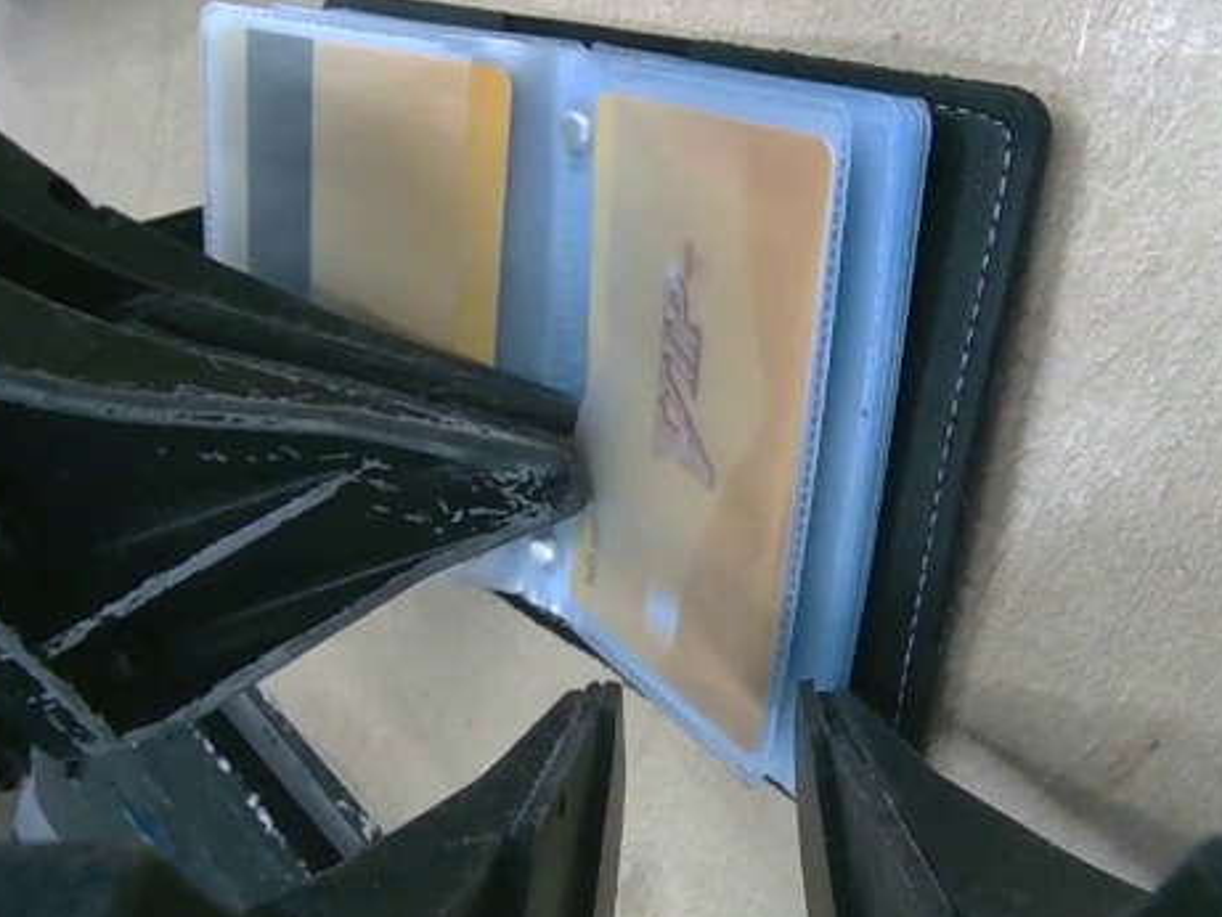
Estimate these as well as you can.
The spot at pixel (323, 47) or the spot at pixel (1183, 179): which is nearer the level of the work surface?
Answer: The spot at pixel (1183, 179).
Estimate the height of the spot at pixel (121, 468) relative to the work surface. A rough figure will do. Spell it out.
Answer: Seven centimetres.
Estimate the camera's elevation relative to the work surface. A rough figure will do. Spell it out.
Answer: Thirteen centimetres.
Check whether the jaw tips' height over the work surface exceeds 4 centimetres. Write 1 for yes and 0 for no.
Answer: 0.
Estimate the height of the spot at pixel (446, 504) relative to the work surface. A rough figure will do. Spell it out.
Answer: Three centimetres.
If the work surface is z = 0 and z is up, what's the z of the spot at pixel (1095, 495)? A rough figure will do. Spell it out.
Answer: Zero centimetres.
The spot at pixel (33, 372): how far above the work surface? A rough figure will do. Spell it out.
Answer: Nine centimetres.
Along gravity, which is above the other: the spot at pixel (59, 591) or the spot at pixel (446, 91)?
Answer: The spot at pixel (59, 591).
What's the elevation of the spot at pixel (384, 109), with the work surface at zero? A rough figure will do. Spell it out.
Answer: Two centimetres.
